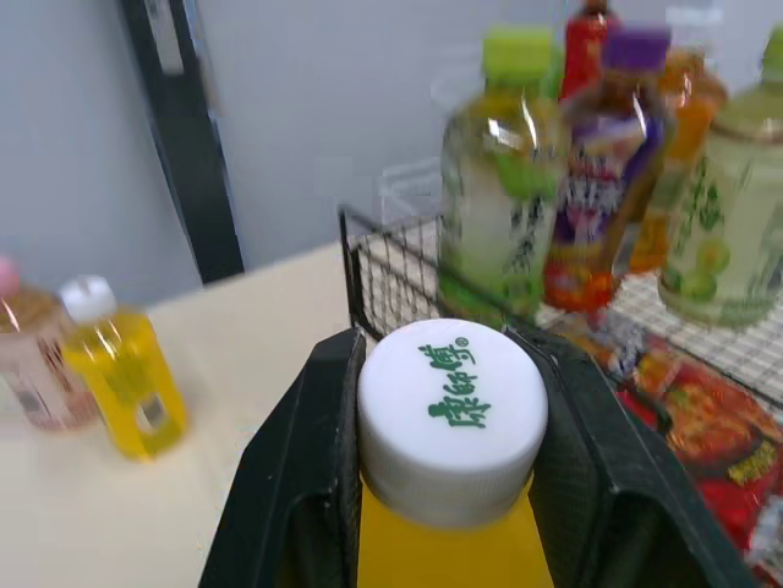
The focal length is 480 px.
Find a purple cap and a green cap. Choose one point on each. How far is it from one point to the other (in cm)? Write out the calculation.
Purple cap: pixel (631, 48), depth ≈ 22.5 cm
Green cap: pixel (518, 52), depth ≈ 20.5 cm
Offset in the image plane ≈ 6.1 cm
Depth offset = 22.5 − 20.5 = 2.0 cm
Straight-line distance = √(offset in the image plane² + depth offset²) = √(6.1² + 2.0²) = 6.4 cm
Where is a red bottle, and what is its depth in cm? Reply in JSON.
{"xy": [585, 31], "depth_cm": 52.8}
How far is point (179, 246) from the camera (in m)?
0.742
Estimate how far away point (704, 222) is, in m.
0.261
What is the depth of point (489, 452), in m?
0.069
